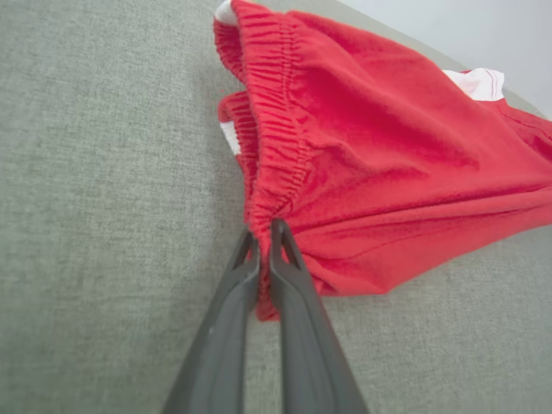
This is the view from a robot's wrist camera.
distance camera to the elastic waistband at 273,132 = 10.5 centimetres
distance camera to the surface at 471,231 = 16.4 centimetres
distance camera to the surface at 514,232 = 18.8 centimetres
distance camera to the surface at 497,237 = 17.8 centimetres
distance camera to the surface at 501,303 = 16.8 centimetres
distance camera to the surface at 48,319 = 7.6 centimetres
